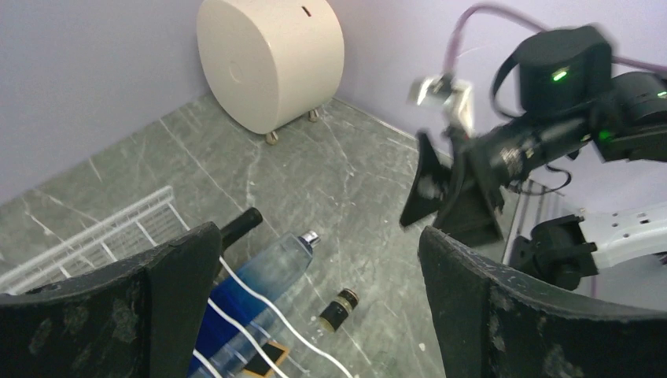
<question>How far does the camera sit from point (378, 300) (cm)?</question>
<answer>51.5</answer>
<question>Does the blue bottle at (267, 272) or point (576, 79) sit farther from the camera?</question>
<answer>blue bottle at (267, 272)</answer>
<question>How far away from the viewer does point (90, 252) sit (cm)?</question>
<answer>47.8</answer>
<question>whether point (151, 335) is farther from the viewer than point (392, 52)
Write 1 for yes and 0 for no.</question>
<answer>0</answer>
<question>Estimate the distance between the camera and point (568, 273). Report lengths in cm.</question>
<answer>45.7</answer>
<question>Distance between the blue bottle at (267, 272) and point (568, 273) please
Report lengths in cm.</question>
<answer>40.5</answer>
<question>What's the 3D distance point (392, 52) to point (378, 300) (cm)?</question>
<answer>53.3</answer>
